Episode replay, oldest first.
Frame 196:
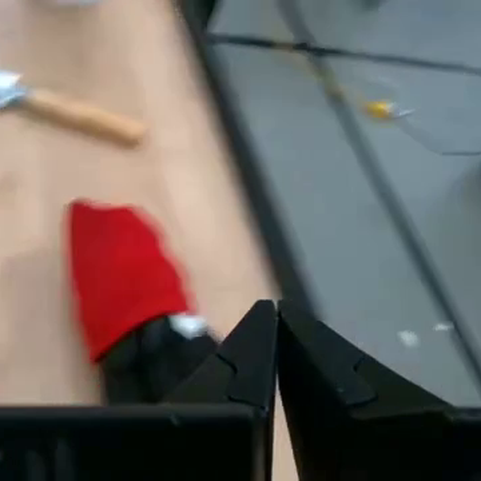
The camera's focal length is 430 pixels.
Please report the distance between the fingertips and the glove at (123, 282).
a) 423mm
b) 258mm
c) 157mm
c
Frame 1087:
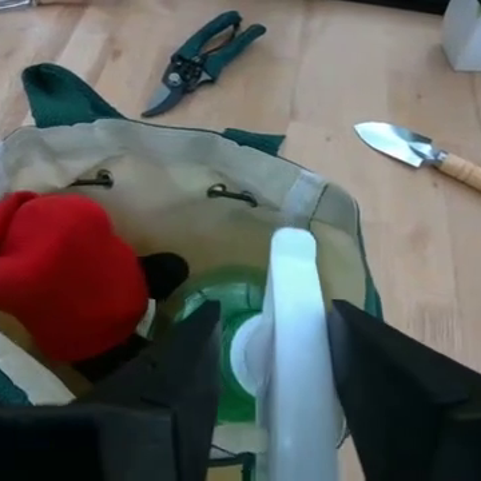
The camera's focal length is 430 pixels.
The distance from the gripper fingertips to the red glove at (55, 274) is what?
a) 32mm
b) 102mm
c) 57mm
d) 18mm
b
